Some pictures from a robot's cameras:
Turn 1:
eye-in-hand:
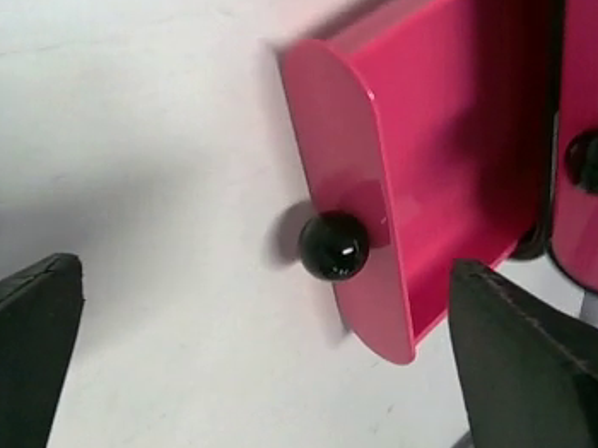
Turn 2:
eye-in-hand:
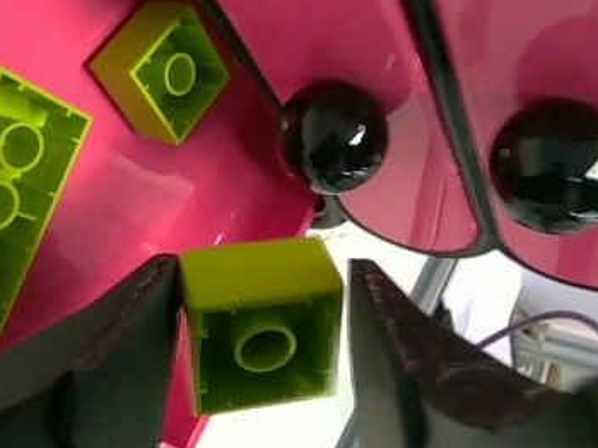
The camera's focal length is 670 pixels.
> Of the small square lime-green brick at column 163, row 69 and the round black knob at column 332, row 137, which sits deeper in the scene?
the small square lime-green brick
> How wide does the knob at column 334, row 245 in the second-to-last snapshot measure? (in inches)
roughly 1.2 inches
